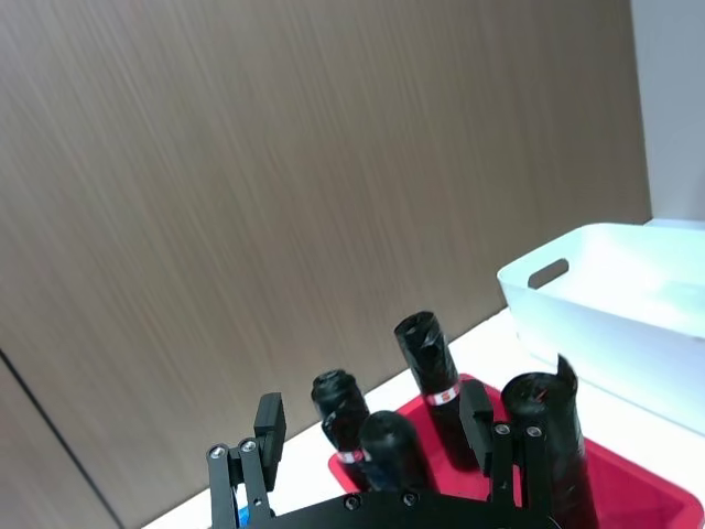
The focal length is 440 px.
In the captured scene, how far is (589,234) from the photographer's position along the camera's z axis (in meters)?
0.617

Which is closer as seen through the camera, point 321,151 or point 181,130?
point 181,130

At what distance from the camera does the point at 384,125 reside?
22.32 inches

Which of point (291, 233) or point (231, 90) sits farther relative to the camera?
point (291, 233)

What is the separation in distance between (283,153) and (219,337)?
231 mm

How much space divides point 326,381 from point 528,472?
0.244 m

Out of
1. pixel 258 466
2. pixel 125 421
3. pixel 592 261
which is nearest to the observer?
pixel 258 466

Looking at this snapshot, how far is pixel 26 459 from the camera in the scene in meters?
0.442

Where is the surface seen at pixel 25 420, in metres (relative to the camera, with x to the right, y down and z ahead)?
(-0.334, 0.165, 0.438)

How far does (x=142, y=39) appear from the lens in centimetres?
43.8

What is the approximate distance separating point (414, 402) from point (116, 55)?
18.33 inches

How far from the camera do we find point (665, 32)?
0.698 metres

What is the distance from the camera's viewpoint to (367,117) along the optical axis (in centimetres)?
55.6

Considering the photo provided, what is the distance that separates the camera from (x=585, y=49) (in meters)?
0.699

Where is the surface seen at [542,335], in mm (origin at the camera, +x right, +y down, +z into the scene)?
(228, 93, 524)

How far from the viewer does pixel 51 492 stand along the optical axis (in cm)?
45.6

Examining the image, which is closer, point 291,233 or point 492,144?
point 291,233

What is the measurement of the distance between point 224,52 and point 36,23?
169 mm

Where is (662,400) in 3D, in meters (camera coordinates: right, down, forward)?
(0.292, 0.135, 0.407)

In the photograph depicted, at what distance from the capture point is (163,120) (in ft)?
1.498

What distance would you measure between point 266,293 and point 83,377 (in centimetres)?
21.1

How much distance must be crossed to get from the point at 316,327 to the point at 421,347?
0.205m

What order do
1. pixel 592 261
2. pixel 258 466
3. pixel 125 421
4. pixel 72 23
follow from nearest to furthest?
pixel 258 466 → pixel 72 23 → pixel 125 421 → pixel 592 261
